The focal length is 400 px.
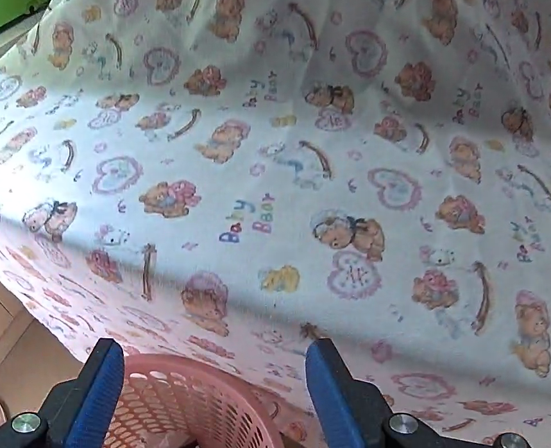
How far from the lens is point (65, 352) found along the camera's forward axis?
1.857ft

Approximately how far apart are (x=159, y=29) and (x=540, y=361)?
0.354 metres

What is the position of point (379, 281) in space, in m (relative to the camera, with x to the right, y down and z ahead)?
(0.050, 0.026, 0.182)

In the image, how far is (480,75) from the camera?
0.267 m

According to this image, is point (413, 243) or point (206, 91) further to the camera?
point (206, 91)

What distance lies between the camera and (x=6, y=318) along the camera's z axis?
1.726 ft

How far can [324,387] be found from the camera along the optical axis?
0.098 meters

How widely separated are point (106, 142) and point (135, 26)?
128 millimetres

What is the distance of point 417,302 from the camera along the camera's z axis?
0.174m

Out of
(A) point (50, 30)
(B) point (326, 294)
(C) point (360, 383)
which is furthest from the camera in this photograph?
(A) point (50, 30)

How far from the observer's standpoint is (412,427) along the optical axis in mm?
74

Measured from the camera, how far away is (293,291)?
176 millimetres

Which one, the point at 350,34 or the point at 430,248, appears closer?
the point at 430,248

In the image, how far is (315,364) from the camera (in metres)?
0.106

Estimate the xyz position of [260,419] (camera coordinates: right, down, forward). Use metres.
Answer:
(-0.010, 0.177, 0.329)

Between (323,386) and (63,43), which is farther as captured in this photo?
(63,43)

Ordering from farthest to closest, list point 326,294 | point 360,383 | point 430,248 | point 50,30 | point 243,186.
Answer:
point 50,30
point 243,186
point 430,248
point 326,294
point 360,383

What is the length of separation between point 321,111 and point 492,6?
0.197 m

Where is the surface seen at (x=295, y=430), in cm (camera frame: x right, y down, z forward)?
(2.6, 20.8, 36.2)

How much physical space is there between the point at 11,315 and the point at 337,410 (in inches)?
25.38

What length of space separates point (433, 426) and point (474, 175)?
0.171m

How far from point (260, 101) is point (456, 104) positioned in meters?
0.157

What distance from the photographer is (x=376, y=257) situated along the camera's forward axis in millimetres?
192
